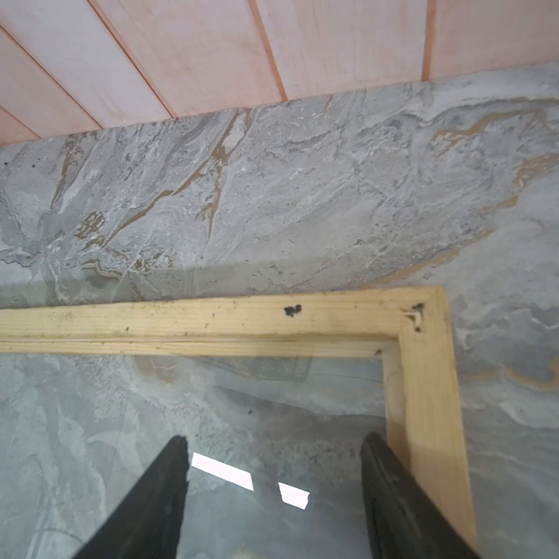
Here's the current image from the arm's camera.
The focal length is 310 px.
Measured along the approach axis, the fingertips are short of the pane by 4.8 centimeters.
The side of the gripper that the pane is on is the left.
